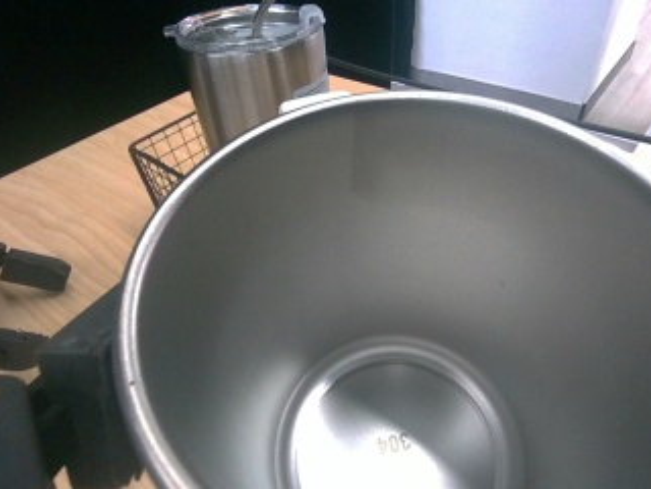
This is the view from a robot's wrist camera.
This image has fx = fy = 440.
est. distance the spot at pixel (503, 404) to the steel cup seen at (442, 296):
3.0 cm
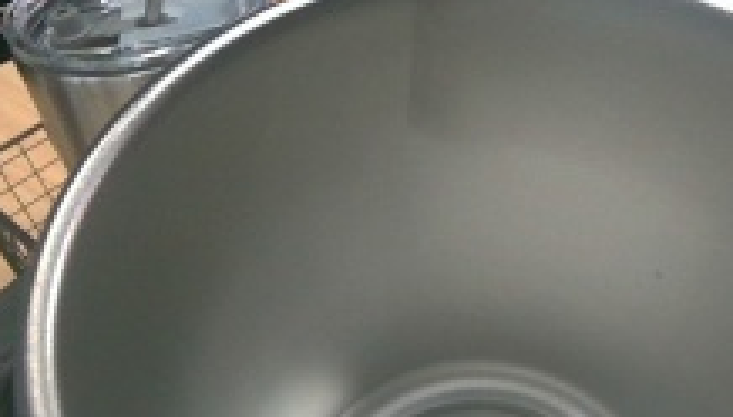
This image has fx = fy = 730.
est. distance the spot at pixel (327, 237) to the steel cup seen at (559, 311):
3.9 cm
